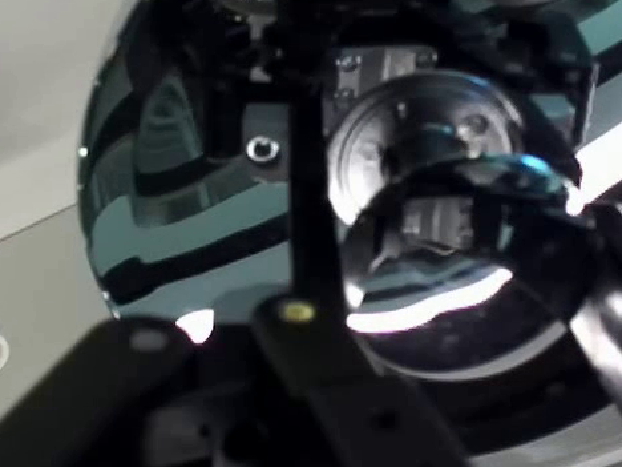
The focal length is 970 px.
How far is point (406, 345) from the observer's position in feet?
0.653

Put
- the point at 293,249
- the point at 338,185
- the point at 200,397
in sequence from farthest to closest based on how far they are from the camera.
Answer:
the point at 338,185 > the point at 293,249 > the point at 200,397

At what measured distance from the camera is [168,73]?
7.01 inches

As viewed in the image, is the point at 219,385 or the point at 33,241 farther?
the point at 33,241

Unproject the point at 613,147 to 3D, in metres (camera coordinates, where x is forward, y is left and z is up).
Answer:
(0.191, -0.059, 0.017)

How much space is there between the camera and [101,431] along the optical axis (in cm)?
10.1

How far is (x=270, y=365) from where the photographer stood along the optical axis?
0.379ft

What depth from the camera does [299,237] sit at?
15.1cm

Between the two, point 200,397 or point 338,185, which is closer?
point 200,397

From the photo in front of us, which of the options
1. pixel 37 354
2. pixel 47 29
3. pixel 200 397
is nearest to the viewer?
pixel 200 397

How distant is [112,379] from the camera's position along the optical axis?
0.109 m

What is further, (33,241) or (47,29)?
(33,241)

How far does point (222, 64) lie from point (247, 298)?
4.9 cm

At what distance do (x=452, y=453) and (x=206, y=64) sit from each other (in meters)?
0.104

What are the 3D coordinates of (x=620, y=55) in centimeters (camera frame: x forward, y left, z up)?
(18.1, -5.7, 3.3)

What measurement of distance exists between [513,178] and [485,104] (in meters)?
0.020

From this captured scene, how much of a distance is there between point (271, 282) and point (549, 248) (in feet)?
0.204

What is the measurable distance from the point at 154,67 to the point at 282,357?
0.263ft

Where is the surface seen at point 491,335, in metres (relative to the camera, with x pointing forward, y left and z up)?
(0.200, -0.036, -0.020)

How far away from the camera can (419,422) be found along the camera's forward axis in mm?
98

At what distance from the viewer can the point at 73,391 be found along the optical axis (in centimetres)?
10.8

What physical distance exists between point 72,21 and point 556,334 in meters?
0.252

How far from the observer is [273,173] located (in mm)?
183
